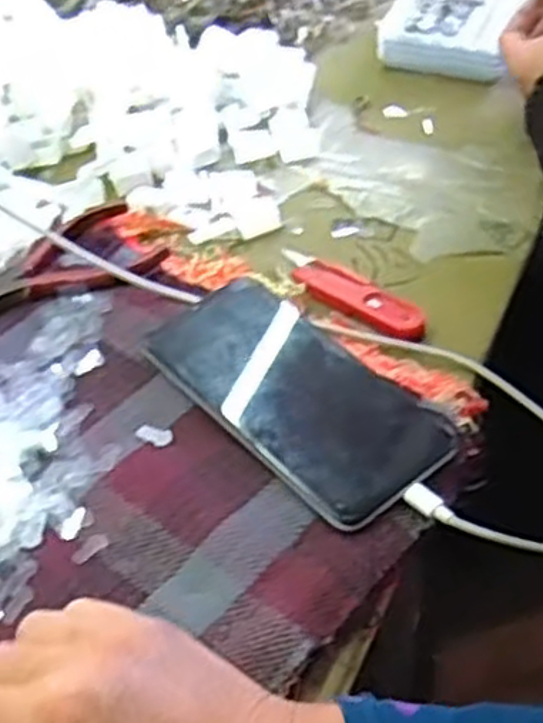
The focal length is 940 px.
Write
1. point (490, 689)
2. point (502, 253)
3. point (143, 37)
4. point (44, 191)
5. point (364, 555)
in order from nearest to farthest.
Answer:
point (364, 555)
point (502, 253)
point (44, 191)
point (143, 37)
point (490, 689)

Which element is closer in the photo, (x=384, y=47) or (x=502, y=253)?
(x=502, y=253)

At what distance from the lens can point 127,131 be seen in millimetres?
650

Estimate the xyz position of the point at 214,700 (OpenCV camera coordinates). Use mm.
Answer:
(-19, 110, 297)

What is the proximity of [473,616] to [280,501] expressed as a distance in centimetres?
86.0

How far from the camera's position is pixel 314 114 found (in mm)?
667

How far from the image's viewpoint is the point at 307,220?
590mm

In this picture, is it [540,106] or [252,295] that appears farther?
[540,106]

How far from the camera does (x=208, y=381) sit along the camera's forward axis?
1.536 ft

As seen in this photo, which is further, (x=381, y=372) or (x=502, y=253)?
(x=502, y=253)

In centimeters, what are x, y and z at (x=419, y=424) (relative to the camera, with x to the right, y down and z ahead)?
(6.9, 2.9, 43.3)

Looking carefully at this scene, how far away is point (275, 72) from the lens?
27.62 inches

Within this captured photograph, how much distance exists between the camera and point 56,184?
0.623m

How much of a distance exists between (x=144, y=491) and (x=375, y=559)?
11.1cm

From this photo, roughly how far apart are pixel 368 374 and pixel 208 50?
34.0 centimetres

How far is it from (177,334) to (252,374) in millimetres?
53

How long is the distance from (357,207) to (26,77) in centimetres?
25.6

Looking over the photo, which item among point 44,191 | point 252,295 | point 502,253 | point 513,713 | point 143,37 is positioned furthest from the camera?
point 143,37

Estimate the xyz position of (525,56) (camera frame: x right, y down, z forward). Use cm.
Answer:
(16.1, -19.2, 61.2)

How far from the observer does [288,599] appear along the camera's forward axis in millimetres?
384

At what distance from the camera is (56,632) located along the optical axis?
32.8 centimetres

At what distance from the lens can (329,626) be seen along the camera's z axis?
14.97 inches

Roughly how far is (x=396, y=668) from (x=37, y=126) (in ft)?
2.335
